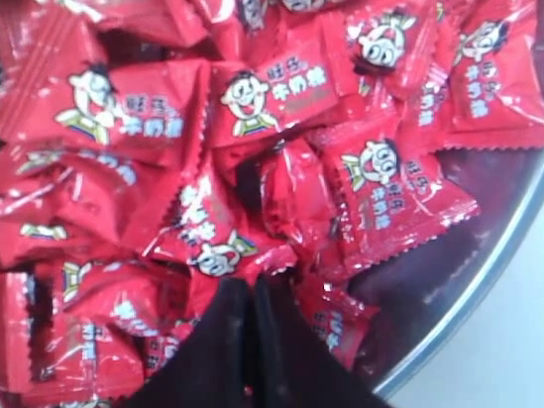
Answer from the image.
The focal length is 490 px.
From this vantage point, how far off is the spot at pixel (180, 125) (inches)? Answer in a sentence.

The camera is 4.3 inches from the spot at pixel (180, 125).

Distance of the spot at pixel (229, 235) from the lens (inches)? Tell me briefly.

4.9 inches.

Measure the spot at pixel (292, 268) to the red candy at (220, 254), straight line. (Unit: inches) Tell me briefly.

About 0.9 inches, straight-line.

